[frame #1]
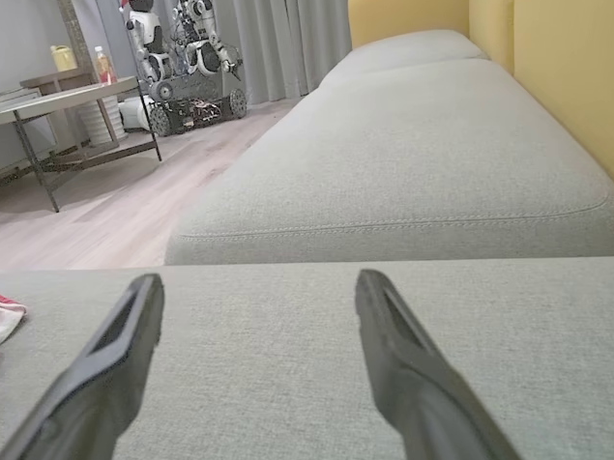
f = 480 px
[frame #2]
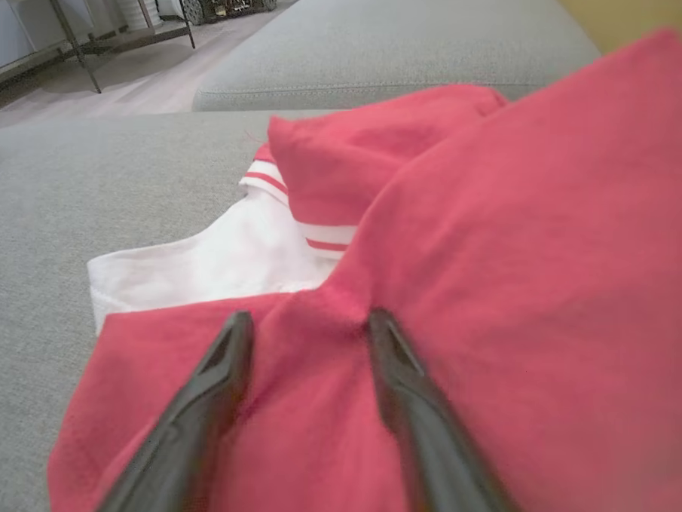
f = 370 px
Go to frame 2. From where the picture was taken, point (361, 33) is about 0.530 metres away.
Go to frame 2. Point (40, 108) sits 1.709 metres from the camera.
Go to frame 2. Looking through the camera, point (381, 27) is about 0.536 metres away.
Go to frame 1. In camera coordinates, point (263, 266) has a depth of 0.426 metres.
